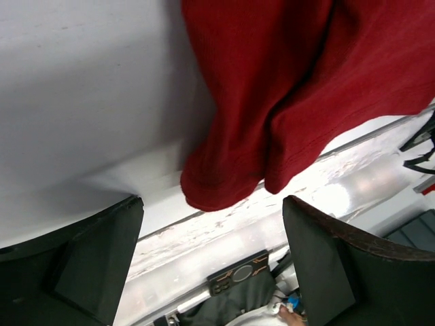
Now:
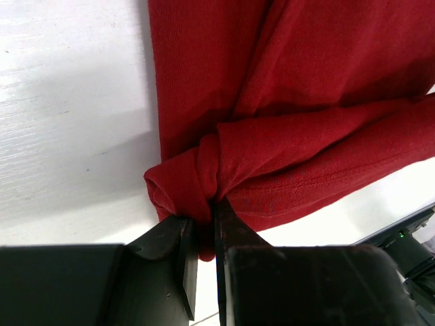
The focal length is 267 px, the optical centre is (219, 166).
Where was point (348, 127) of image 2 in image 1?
out of view
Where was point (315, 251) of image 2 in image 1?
on the gripper
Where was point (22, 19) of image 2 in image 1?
out of view
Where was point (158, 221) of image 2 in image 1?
on the gripper
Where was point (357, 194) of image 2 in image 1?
out of view
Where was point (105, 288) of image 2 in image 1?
on the gripper
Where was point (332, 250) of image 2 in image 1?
on the gripper
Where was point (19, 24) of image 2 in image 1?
out of view
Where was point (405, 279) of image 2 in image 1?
on the gripper
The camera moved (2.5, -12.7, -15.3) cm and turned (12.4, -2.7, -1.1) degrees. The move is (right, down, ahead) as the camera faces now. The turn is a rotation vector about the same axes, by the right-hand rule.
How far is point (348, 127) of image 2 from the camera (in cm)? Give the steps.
In image 1: out of view, so can't triangulate
Depth ≈ 13.7 cm
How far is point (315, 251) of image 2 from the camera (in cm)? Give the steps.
In image 1: it moves with the camera, so can't triangulate
Depth ≈ 3.3 cm
